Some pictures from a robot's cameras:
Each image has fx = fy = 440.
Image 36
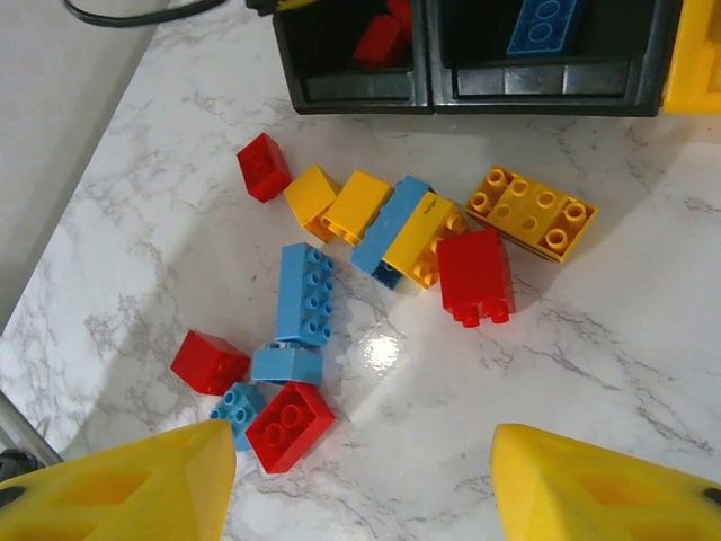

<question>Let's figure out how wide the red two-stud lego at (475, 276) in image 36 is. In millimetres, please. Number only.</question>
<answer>35</answer>
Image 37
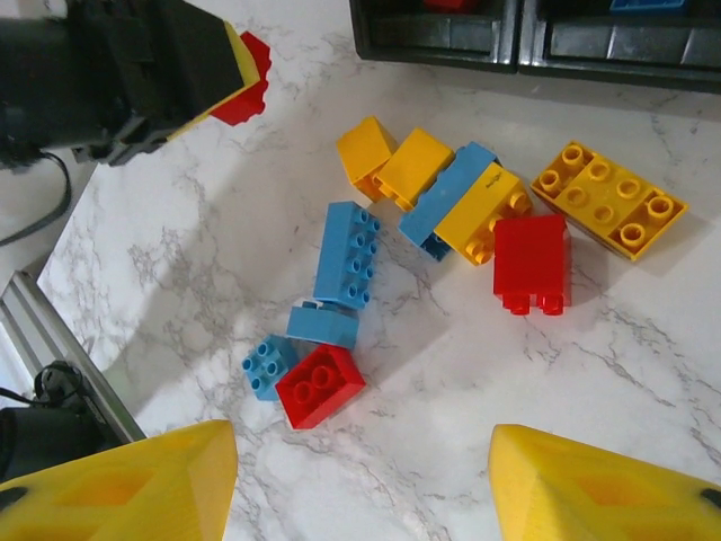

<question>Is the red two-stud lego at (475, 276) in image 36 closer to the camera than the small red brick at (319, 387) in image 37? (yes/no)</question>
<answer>Yes</answer>
